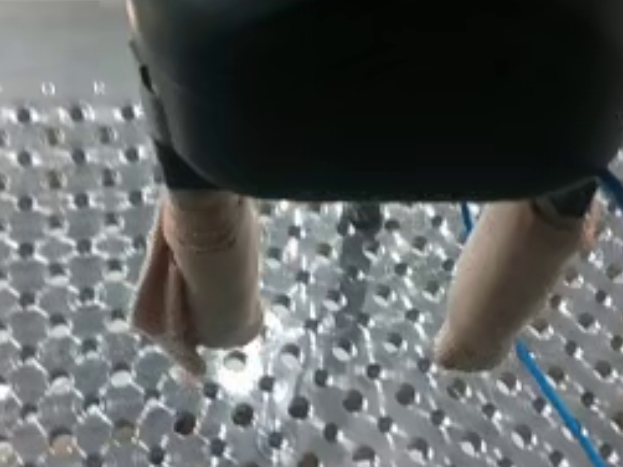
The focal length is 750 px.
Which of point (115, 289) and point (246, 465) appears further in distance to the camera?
point (115, 289)

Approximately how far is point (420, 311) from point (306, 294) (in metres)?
0.04

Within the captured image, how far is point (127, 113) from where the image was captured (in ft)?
1.02

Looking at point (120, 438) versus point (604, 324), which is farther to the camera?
point (604, 324)

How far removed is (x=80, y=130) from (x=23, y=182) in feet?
0.10

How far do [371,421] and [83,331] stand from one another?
10.6 cm

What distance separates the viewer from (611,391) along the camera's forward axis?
0.936 ft

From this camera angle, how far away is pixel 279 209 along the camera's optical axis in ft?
0.98

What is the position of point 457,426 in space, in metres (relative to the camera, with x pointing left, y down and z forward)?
(-0.053, 0.069, 0.269)

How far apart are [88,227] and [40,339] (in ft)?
0.15

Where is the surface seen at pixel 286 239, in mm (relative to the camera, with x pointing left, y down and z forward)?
(10, 2, 294)

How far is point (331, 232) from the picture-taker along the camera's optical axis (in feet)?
0.98

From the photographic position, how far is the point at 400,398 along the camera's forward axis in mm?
271

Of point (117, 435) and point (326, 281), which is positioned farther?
point (326, 281)

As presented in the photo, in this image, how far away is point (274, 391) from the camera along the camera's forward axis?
264 millimetres

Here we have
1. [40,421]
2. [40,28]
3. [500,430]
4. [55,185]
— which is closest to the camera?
[40,421]

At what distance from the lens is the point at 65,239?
27.9 cm

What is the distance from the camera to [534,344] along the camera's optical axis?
29.0 centimetres

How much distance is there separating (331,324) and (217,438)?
6.0cm

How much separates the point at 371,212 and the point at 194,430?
112mm

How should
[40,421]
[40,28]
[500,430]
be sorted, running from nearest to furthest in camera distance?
[40,421], [500,430], [40,28]

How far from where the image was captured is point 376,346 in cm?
27.9

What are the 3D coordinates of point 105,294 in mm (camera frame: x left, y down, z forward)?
(74, 22, 271)
